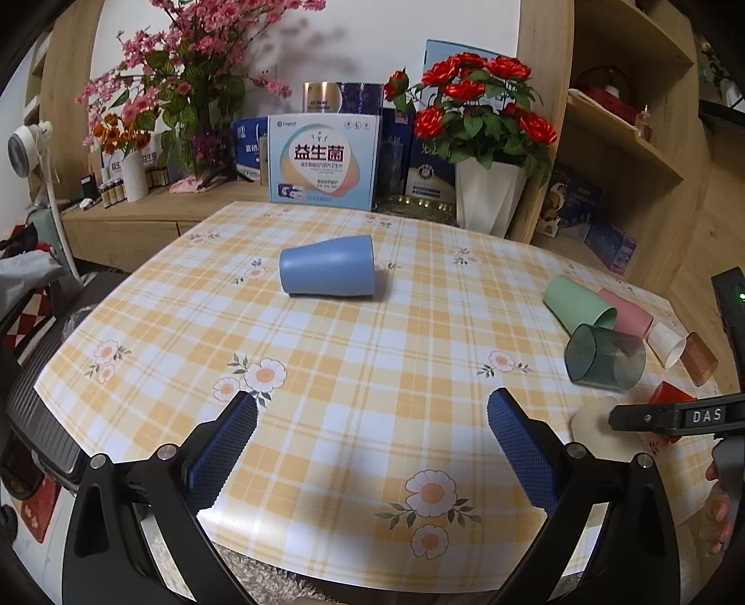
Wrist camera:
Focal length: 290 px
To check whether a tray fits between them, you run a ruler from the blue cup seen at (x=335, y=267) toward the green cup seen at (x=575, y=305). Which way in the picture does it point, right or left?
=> right
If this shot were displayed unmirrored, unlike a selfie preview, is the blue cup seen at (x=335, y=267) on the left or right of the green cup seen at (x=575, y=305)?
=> left
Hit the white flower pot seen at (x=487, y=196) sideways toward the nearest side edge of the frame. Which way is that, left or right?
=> right
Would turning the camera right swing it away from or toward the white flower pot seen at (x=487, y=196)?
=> toward
